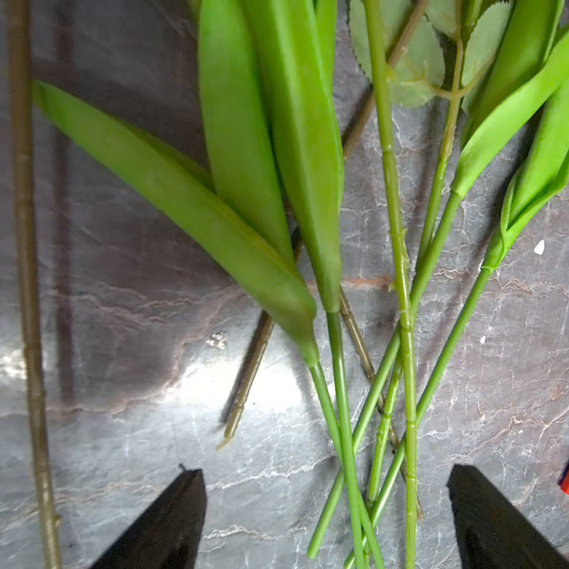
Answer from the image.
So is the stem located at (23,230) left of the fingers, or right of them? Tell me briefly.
Should be left.

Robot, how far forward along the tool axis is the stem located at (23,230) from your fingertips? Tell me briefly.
It's 2.9 centimeters.

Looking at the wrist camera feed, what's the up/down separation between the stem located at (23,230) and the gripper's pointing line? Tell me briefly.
Shift 6.1 centimeters up to line up.

